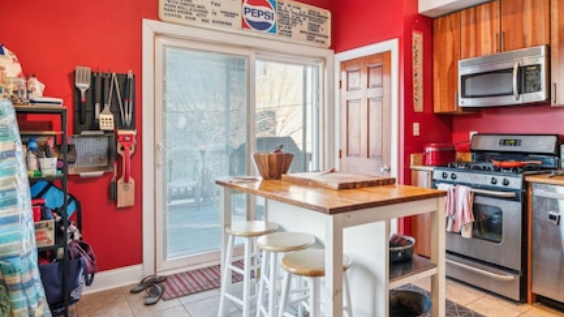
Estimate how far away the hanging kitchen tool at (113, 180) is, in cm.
301.6
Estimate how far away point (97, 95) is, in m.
2.939
